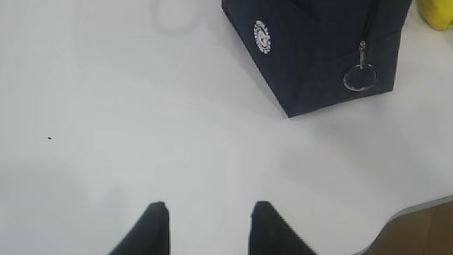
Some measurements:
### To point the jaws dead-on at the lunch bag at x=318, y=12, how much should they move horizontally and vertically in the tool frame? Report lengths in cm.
9.3cm to the right and 3.7cm up

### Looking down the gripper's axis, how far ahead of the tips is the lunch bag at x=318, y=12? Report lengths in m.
0.248m

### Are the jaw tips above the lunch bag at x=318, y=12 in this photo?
no

